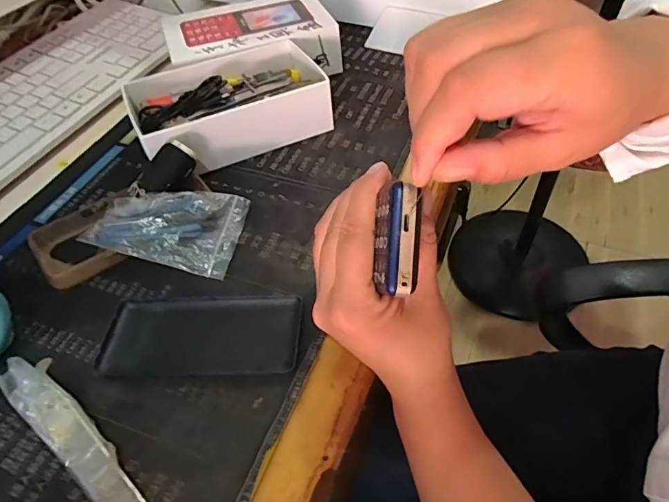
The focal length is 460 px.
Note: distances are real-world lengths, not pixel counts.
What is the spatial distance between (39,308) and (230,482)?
0.195 m

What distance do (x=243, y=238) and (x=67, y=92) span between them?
0.929 feet

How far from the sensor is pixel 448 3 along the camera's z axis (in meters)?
0.515

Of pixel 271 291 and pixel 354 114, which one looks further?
pixel 354 114

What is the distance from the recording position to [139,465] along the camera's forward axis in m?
0.267

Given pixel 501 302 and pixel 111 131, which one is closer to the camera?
pixel 111 131

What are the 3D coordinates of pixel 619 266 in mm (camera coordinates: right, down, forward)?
(314, 17, 481)

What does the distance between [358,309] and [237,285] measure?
0.135m

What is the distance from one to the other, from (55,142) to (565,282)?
0.541 m

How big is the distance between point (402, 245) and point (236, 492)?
0.544 ft

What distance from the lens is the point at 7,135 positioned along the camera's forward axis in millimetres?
455

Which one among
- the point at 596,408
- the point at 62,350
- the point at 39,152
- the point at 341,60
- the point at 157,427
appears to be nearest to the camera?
the point at 157,427

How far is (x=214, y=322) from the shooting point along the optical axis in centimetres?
31.4

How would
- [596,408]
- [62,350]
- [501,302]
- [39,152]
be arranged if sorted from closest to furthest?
[62,350] → [596,408] → [39,152] → [501,302]

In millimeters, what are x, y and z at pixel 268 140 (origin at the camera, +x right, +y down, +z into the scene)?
(-61, -103, 435)

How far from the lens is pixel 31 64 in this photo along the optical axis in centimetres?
52.2

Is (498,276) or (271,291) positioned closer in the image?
(271,291)

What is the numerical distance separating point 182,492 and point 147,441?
3.8 centimetres

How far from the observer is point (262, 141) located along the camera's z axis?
0.433 metres

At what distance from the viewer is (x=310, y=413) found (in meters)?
0.281

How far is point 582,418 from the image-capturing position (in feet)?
1.198

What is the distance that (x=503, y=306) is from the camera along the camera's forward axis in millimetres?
1161

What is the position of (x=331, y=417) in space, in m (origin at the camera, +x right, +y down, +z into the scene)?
(-0.001, 0.101, 0.281)
